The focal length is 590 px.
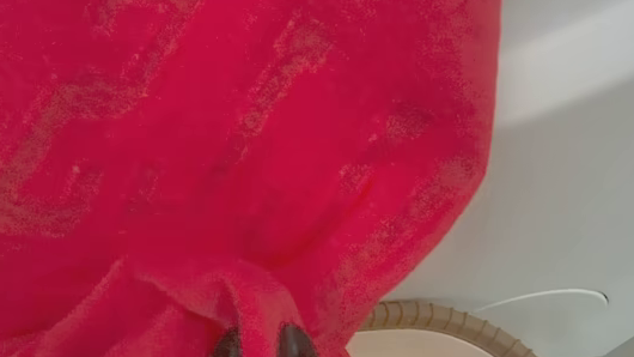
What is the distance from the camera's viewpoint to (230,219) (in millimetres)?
149

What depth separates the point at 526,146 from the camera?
8.28 inches

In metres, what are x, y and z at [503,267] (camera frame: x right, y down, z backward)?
(0.082, 0.039, -0.259)

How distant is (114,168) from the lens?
13.9 centimetres

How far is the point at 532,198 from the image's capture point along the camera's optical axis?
224 mm

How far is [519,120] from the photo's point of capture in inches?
8.08

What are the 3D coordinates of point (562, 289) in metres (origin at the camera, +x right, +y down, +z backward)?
(0.115, 0.052, -0.277)

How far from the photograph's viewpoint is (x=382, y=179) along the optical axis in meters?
0.160

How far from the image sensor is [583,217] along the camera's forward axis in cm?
23.3

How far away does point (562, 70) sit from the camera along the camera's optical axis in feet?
0.645

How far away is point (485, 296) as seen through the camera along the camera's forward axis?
0.281m
